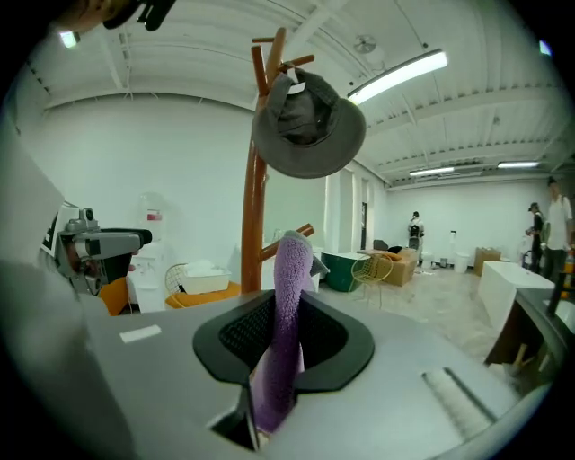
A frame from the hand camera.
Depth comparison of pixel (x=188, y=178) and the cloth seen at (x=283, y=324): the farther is pixel (x=188, y=178).
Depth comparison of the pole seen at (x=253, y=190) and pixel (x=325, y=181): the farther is pixel (x=325, y=181).
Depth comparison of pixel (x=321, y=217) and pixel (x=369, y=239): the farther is pixel (x=369, y=239).
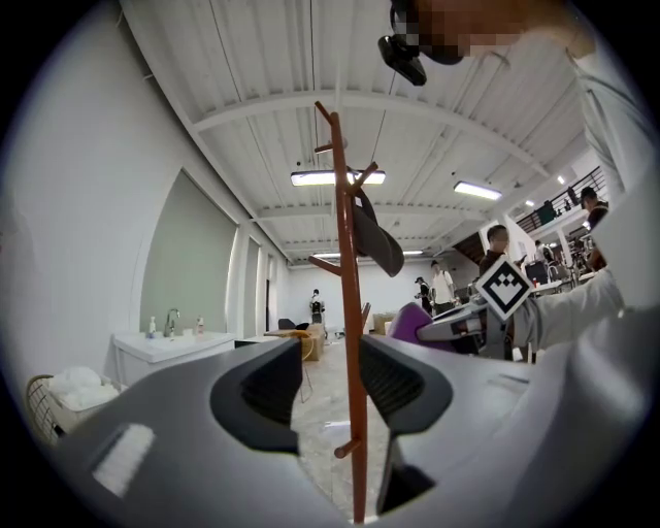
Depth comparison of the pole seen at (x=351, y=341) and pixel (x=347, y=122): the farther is pixel (x=347, y=122).
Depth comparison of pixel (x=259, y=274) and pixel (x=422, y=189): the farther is pixel (x=259, y=274).
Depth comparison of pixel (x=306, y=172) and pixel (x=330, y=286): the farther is pixel (x=330, y=286).
